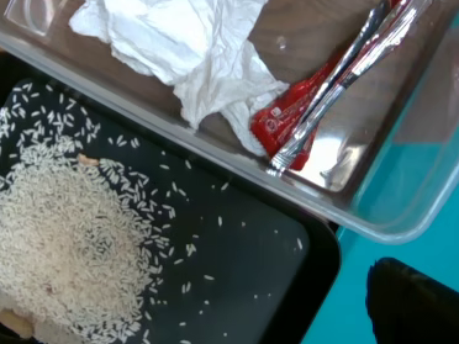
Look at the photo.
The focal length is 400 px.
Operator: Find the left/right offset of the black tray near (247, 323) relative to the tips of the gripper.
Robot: 1.9 inches right.
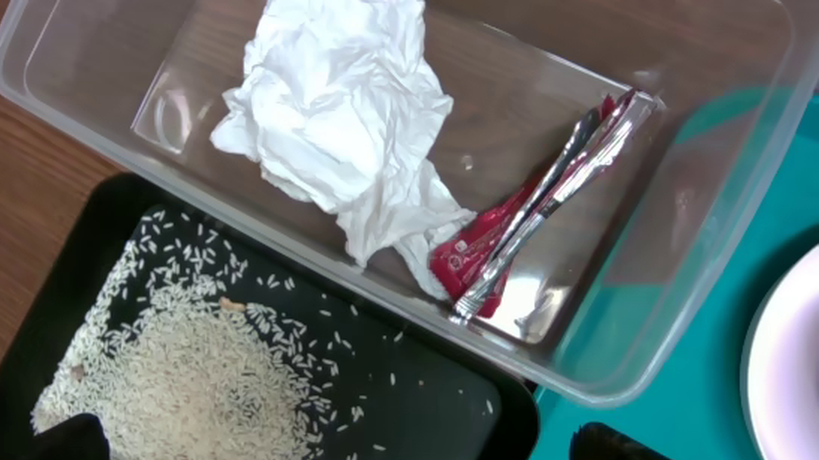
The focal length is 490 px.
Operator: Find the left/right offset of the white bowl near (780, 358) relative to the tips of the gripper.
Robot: 8.8 inches right.
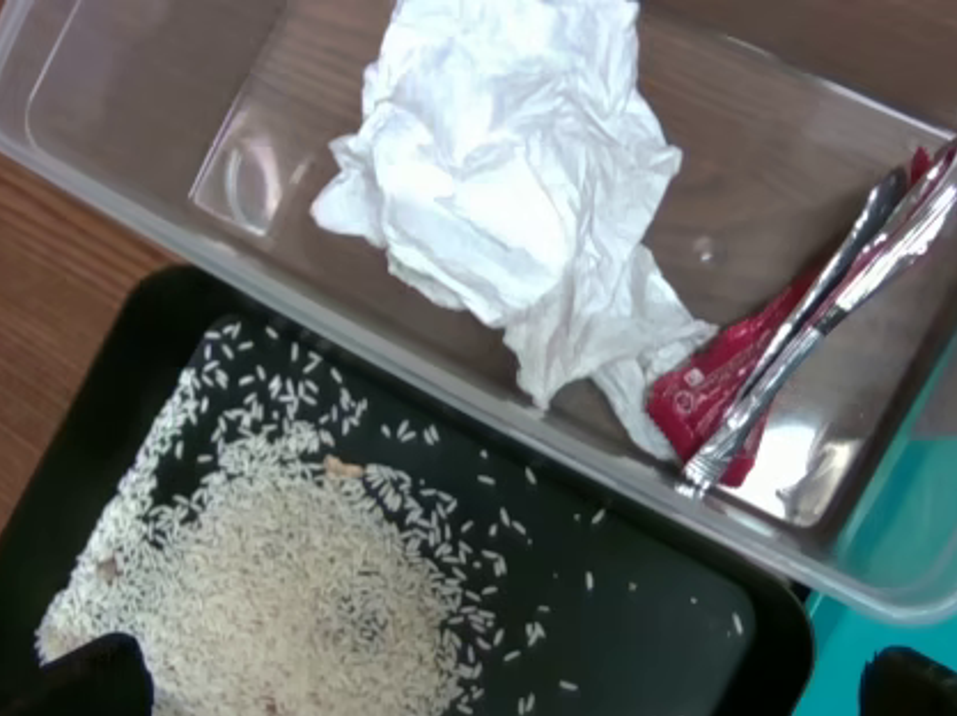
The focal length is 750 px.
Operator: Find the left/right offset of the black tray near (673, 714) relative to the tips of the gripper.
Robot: 2.4 inches right.
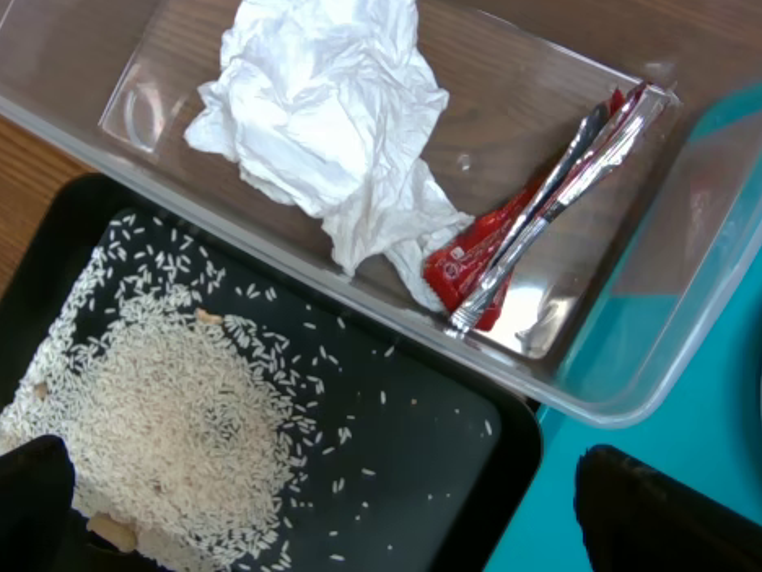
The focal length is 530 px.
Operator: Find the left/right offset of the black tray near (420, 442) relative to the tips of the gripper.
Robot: 2.0 inches right.
